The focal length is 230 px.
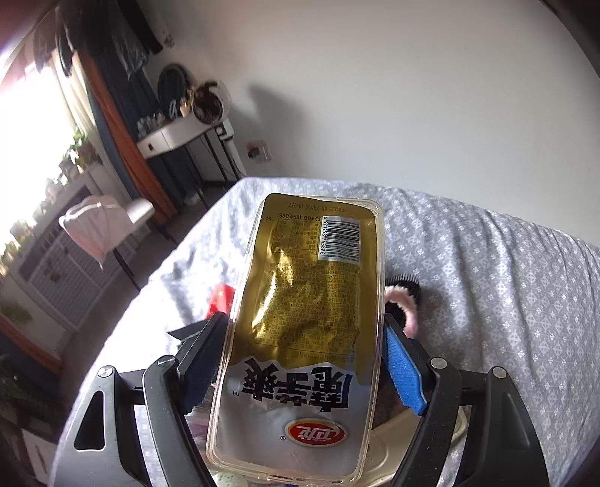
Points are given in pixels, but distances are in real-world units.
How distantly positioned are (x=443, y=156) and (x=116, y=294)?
2.102 metres

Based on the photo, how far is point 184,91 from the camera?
987mm

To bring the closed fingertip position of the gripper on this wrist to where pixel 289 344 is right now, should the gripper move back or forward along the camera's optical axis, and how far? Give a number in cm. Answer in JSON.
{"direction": "back", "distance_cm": 3.0}

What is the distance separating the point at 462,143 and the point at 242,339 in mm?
987

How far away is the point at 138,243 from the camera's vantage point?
1495mm

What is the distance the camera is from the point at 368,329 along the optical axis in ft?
0.350

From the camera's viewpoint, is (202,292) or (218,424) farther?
(202,292)

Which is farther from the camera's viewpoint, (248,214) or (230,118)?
(230,118)

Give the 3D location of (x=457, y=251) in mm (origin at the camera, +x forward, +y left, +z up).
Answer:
(321, -262, 1)

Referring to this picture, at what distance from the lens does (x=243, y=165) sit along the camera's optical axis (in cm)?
140.1

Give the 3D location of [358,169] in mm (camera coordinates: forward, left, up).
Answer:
(1041, -282, 399)

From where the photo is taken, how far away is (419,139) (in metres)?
0.766

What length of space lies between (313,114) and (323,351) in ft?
3.553

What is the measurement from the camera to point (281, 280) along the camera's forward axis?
4.70 inches

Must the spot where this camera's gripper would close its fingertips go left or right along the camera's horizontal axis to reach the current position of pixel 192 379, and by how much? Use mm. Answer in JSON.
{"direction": "left", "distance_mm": 41}

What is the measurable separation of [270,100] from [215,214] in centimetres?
76.7

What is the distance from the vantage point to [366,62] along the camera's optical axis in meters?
0.636

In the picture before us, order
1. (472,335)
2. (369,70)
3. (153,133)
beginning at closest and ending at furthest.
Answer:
(472,335)
(369,70)
(153,133)

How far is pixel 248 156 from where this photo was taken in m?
1.295

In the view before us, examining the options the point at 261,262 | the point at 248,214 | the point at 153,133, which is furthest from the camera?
the point at 153,133

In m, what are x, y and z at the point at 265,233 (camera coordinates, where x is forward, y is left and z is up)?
(0.135, 0.020, 0.011)

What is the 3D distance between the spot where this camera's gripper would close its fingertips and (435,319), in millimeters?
238

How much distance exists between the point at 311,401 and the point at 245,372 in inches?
1.28

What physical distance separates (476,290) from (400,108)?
2.546 feet

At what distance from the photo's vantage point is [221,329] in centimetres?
10.3

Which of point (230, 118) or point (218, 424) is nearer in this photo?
point (218, 424)

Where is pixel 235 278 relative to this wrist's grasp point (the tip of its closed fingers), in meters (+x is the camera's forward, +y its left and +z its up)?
(0.287, 0.121, -0.012)
